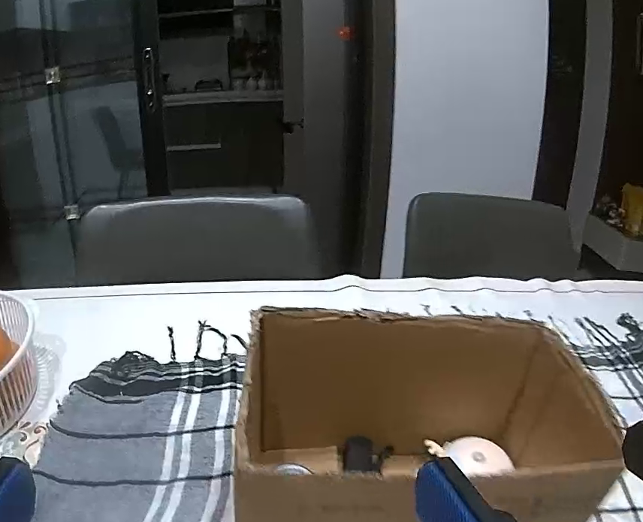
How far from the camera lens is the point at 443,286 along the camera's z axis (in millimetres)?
705

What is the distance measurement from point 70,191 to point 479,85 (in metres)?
1.453

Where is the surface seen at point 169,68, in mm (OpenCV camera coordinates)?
(-1091, -1527, 3230)

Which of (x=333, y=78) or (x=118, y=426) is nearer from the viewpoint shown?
(x=118, y=426)

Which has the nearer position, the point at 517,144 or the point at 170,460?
the point at 170,460

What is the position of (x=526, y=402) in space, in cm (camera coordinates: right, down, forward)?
(17.6, 10.8, 34.7)

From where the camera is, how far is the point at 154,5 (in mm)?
1236

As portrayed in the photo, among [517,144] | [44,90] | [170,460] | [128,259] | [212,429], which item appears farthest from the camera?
[517,144]

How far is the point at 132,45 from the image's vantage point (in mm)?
1283

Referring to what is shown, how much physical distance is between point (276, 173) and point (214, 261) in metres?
2.770

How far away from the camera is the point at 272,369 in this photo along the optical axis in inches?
13.40

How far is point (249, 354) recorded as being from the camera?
269 mm

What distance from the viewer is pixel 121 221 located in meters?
0.649

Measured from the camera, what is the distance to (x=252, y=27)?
323.2 centimetres

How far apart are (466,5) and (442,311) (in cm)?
117.3

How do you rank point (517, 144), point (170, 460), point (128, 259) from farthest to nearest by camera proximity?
point (517, 144), point (128, 259), point (170, 460)

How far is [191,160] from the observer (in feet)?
10.573

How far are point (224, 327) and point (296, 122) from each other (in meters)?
1.217

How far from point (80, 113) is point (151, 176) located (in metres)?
0.335

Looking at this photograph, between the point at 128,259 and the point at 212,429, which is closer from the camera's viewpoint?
the point at 212,429

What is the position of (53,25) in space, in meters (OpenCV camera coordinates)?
(-0.810, -0.817, 1.190)

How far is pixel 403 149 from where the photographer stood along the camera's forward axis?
58.22 inches

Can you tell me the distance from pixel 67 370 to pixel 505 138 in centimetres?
153.1
